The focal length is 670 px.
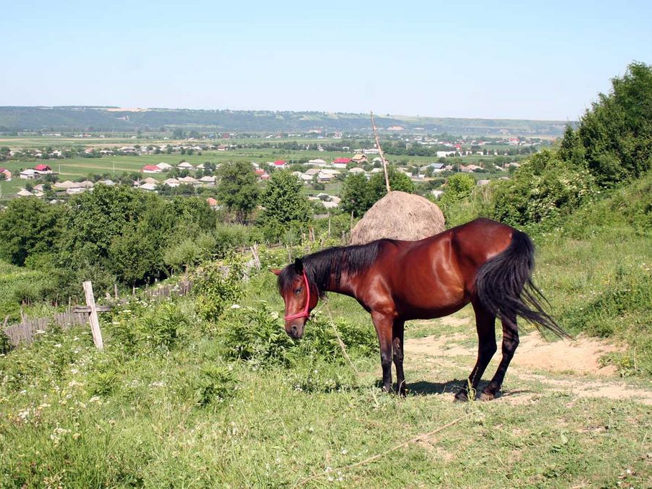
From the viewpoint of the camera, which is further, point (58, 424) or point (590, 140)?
point (590, 140)

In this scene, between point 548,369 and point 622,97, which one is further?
point 622,97

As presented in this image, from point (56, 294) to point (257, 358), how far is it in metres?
41.4

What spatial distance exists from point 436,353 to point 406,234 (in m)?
8.44

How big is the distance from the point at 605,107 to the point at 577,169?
249 cm

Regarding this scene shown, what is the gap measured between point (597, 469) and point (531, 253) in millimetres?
2324

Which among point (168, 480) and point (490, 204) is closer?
point (168, 480)

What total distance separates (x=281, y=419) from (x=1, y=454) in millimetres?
2453

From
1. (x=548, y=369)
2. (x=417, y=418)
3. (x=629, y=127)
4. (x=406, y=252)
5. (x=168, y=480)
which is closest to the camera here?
(x=168, y=480)

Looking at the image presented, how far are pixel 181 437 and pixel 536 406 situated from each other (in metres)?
3.29

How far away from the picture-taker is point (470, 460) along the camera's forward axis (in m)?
5.33

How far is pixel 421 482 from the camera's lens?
5132 mm

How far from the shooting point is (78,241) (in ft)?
189

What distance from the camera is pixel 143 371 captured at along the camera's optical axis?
8.96 m

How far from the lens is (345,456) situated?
5566mm

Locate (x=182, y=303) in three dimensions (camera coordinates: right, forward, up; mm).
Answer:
(-3282, 15246, -1354)

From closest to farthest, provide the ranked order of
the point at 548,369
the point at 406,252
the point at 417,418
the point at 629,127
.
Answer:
the point at 417,418, the point at 406,252, the point at 548,369, the point at 629,127

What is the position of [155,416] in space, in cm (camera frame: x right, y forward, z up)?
(-170, 663, -172)

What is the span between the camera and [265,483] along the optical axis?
5148 millimetres

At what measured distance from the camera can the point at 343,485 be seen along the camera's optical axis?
5136 mm

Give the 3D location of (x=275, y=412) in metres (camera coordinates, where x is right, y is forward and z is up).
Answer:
(-0.50, 6.68, -1.68)

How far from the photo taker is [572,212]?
65.9 ft

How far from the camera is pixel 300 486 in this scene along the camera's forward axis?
16.9 feet
